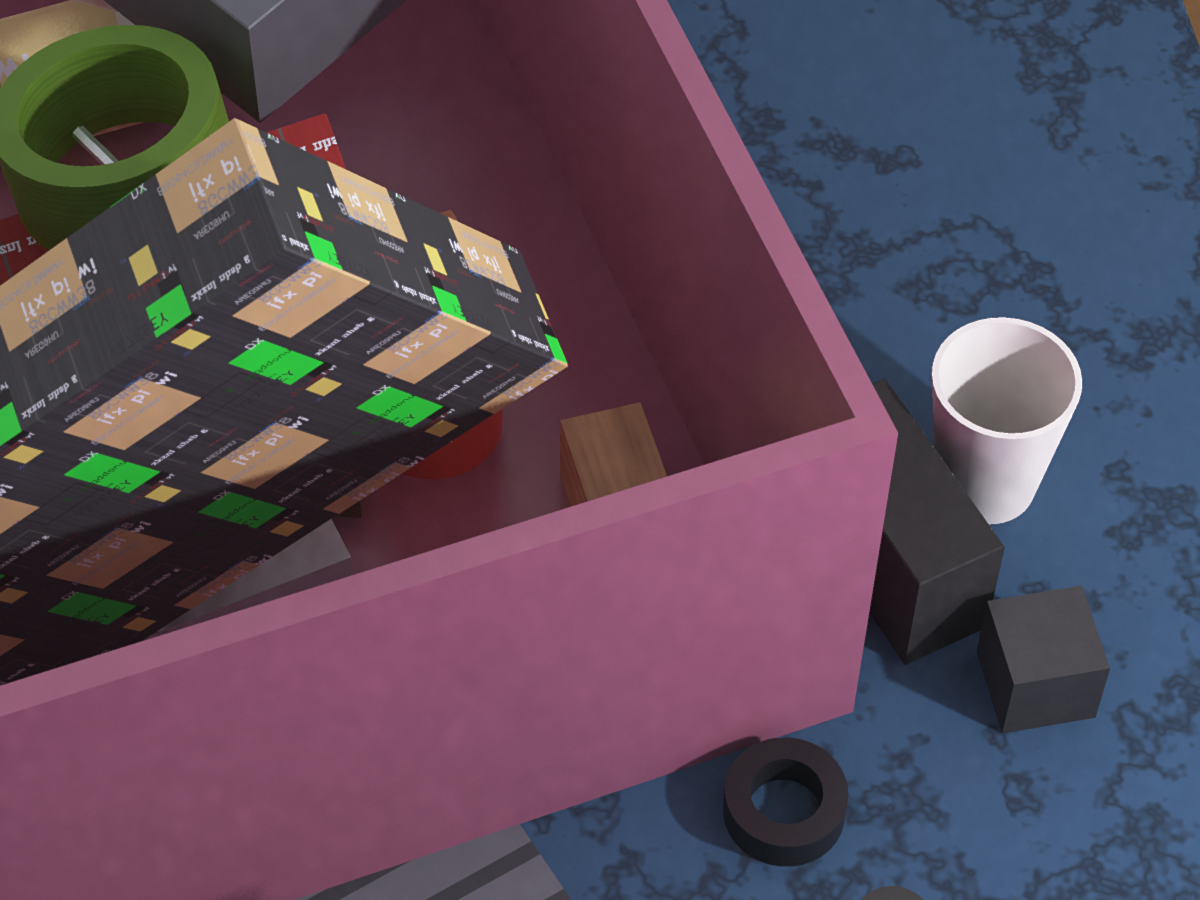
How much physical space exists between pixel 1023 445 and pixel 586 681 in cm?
24.2

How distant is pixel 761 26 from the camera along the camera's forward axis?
1615 millimetres

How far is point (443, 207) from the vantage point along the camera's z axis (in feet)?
5.046

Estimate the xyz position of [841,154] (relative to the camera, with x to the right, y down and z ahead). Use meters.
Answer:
(0.124, -0.151, 1.566)

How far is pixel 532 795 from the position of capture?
132.8 centimetres

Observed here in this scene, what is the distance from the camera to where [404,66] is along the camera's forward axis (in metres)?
1.591

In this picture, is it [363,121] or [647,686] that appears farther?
[363,121]

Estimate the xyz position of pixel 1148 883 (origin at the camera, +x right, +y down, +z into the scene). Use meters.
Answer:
(0.239, 0.189, 1.333)

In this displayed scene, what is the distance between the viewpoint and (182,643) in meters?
1.140

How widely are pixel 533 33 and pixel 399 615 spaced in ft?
1.468

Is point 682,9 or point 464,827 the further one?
point 682,9

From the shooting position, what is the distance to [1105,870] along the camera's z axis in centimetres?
133.6

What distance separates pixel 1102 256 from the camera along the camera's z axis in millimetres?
1530

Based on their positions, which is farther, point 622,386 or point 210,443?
point 622,386

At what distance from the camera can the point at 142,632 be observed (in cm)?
134.6

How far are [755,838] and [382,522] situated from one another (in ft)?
0.791

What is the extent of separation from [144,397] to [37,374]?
0.041 meters
